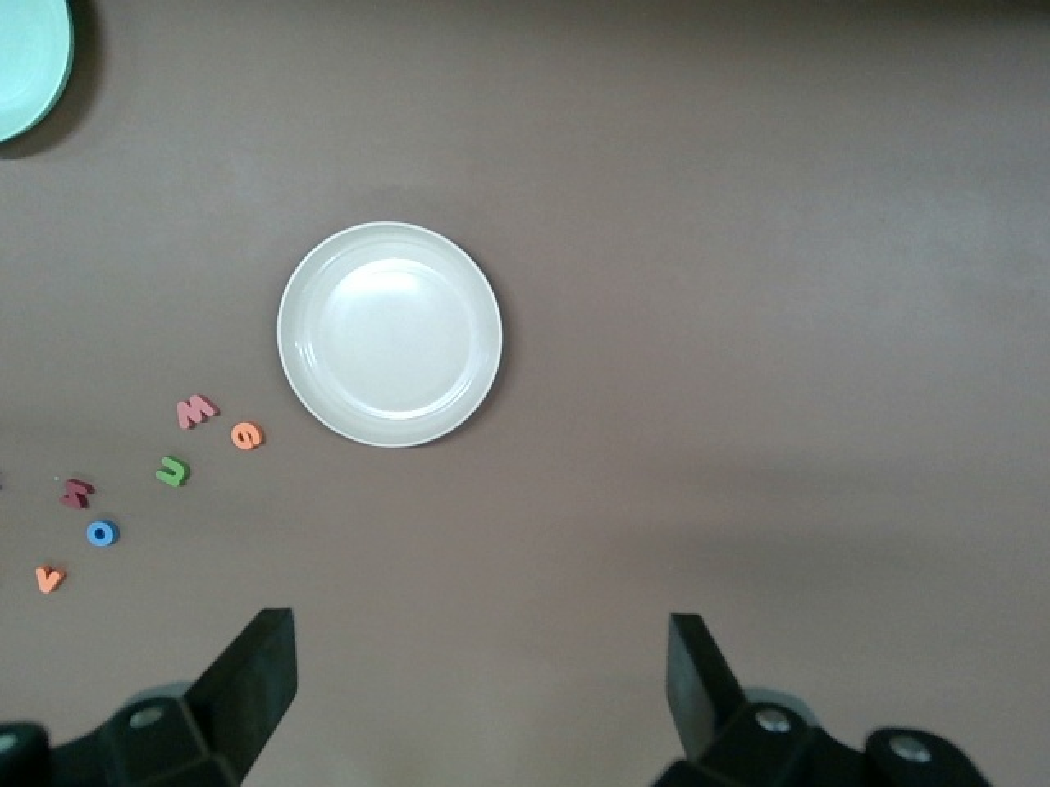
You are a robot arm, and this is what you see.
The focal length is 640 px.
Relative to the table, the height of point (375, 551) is 0.0cm.
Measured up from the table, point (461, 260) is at 2.3cm.
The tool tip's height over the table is 43.2cm.
